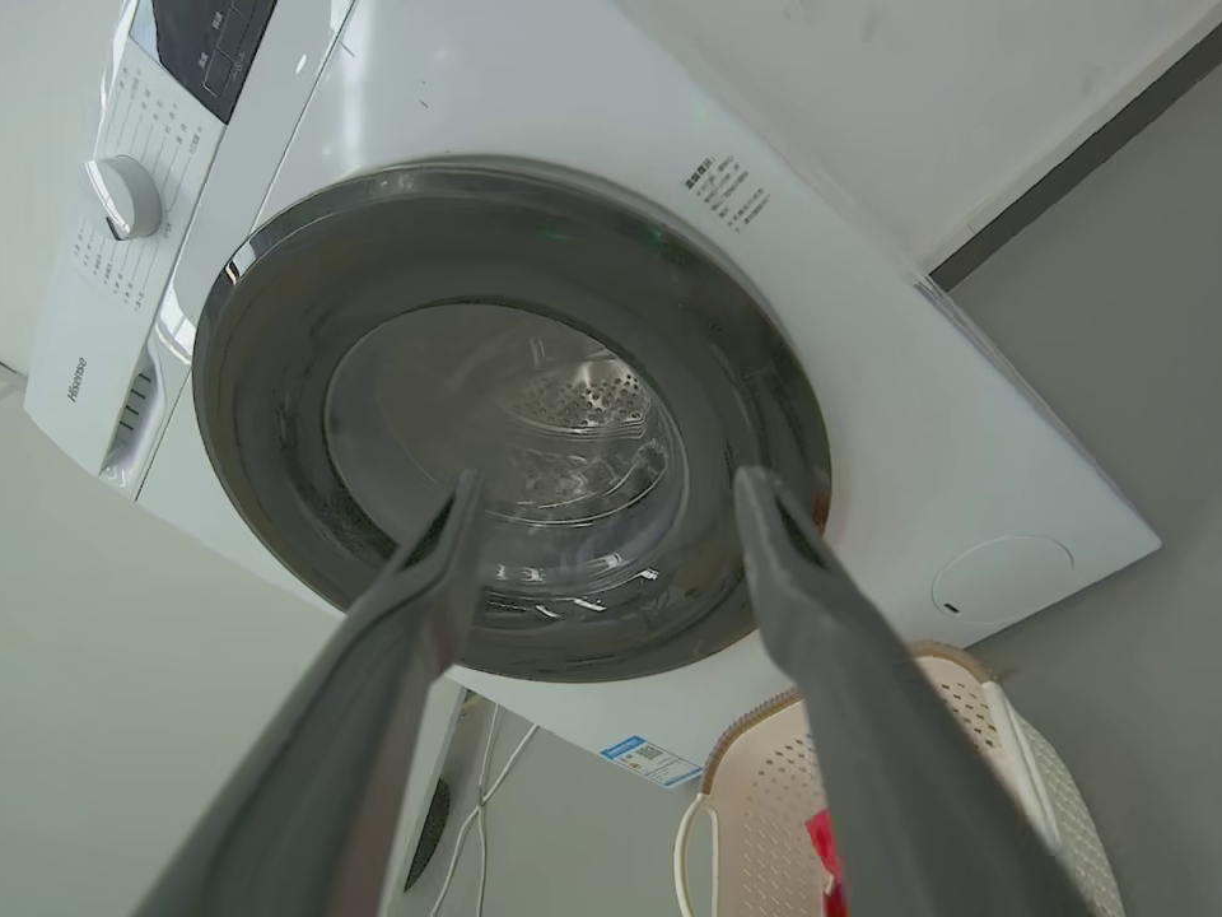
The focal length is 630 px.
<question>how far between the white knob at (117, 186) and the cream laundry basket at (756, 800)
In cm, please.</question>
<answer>73.4</answer>
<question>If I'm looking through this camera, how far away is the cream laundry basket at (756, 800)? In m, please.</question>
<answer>0.610</answer>
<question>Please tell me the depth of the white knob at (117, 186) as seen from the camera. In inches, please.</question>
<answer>16.3</answer>
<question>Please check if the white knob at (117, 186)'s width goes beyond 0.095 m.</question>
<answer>nope</answer>
